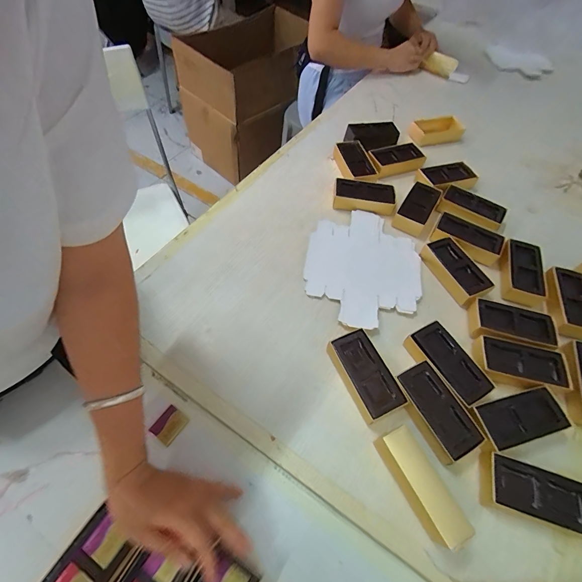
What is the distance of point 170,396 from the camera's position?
1.375 feet

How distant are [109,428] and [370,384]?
0.984 ft

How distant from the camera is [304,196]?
64.8 cm

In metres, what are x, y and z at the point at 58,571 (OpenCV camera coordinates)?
(-0.217, 0.263, 0.303)

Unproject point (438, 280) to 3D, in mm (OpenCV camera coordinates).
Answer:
(250, -18, 550)

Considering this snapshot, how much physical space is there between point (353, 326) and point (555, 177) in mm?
645

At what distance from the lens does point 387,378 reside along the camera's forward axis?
424 mm

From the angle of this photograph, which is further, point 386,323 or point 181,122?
point 181,122

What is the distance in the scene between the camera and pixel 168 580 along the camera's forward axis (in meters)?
0.305

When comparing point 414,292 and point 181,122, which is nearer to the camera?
point 414,292

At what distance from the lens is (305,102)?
116.9 centimetres

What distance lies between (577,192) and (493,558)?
2.456ft

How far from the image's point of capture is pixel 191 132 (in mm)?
1705

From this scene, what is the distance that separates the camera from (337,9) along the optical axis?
32.44 inches

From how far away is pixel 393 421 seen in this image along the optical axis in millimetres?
427

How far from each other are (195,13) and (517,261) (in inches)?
70.63

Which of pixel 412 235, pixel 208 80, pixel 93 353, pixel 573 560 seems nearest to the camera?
pixel 93 353

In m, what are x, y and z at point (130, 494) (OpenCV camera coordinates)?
(-0.151, 0.192, 0.305)

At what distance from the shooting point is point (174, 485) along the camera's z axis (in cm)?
32.5

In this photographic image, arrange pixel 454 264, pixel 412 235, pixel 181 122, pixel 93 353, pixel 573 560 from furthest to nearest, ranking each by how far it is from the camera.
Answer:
pixel 181 122
pixel 412 235
pixel 454 264
pixel 573 560
pixel 93 353

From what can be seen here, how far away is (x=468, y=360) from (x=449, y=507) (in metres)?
0.190

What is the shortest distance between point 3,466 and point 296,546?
1.114 ft

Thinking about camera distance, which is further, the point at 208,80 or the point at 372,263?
the point at 208,80
